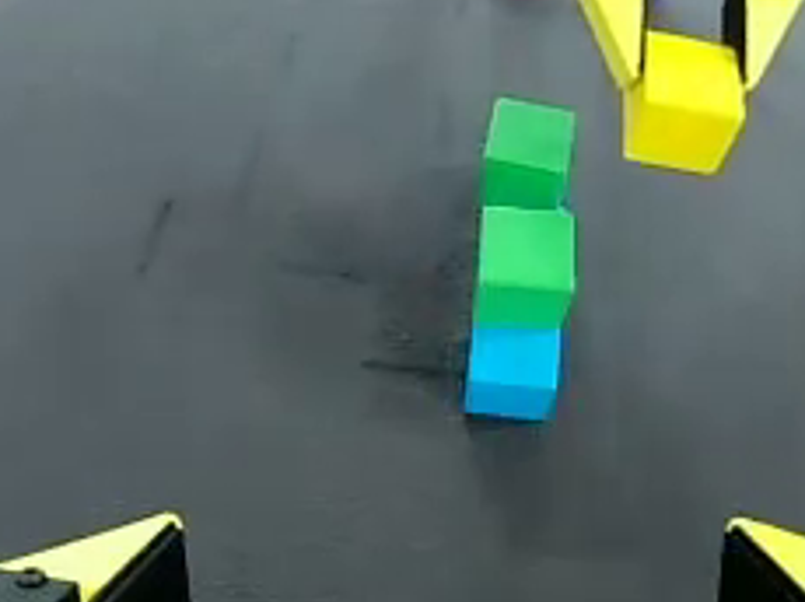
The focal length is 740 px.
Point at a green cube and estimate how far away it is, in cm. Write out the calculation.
Pixel: (530, 278)
Endpoints: (525, 211), (525, 327)
Apparent span = 327 - 211 = 116 px
True span: about 3.8 cm
Distance from the camera = focal length * true span / apparent span = 740 * 3.8 / 116 = 24.2 cm
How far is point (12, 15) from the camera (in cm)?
37.8
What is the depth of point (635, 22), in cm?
20.9
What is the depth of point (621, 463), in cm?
26.0
